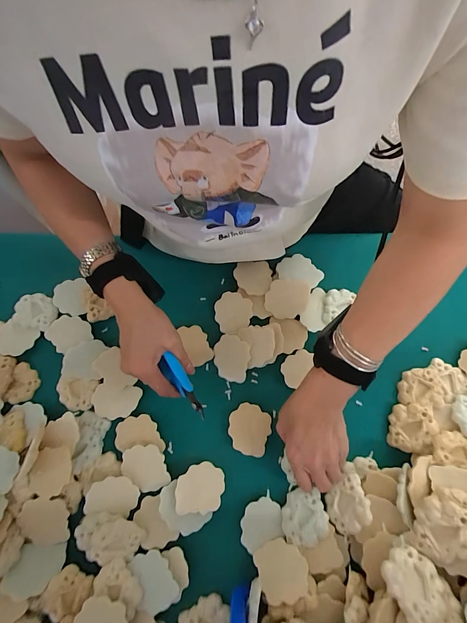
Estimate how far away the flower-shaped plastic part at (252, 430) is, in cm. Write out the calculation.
Endpoints: (247, 402), (247, 456)
True size ≈ 7.4 cm
Apparent size = 456 - 402 = 54 px
Focal length ≈ 310 px
Depth = focal length · true size / apparent size = 310 · 7.4 / 54 = 42.5 cm
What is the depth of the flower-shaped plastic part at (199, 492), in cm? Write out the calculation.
Endpoints: (203, 461), (203, 515)
True size ≈ 6.9 cm
Apparent size = 515 - 461 = 54 px
Depth = focal length · true size / apparent size = 310 · 6.9 / 54 = 39.6 cm
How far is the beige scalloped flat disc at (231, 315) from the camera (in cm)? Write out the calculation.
Endpoints: (233, 292), (233, 334)
True size ≈ 6.2 cm
Apparent size = 334 - 292 = 42 px
Depth = focal length · true size / apparent size = 310 · 6.2 / 42 = 45.8 cm
